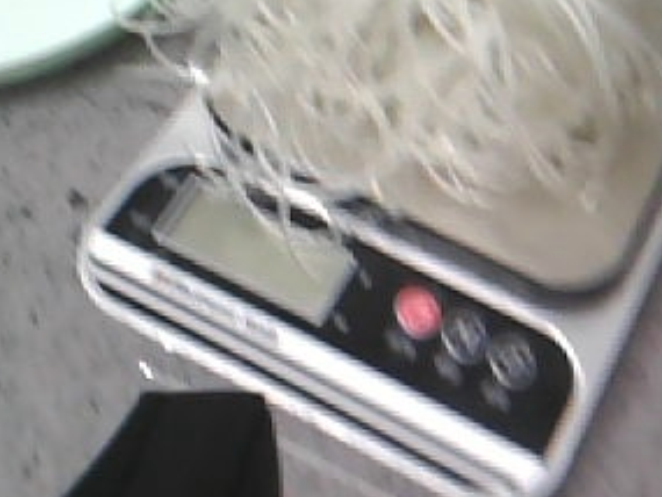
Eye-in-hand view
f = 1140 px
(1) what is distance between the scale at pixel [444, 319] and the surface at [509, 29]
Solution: 84 mm
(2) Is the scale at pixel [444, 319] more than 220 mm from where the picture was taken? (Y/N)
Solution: Y
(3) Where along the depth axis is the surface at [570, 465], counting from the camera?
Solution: 319 mm
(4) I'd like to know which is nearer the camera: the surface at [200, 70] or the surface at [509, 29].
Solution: The surface at [509, 29]
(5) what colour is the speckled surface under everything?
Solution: grey
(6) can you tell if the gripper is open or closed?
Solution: can't tell from this view
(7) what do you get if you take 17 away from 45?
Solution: 45 minus 17 is 28.
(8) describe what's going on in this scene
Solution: a kitchen-style digital scale sits at an angle on a speckled surface, with a pile of thin, pale strands that look like dry noodles on top. part of a pale round item with a greenish rim shows in the top left corner, and a dark shape pokes in at the bottom. the picture is a bit blurry.
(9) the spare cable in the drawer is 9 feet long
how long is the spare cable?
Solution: 9 feet
